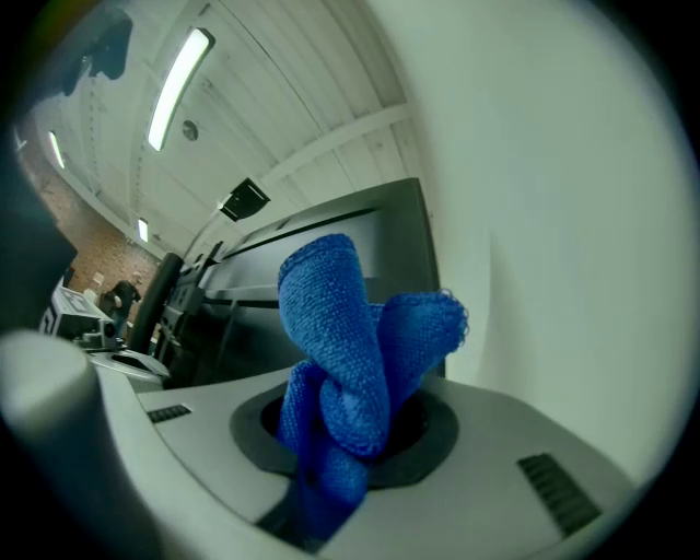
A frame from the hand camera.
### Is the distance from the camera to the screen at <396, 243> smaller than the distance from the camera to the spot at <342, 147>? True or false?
True.

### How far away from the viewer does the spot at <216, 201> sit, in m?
~1.809m.

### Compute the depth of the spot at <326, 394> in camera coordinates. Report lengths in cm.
~6.3cm.

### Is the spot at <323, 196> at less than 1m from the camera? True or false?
False.

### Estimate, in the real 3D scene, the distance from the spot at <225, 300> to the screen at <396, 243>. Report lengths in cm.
~32.0cm.

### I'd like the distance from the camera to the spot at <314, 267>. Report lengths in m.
~0.060m.

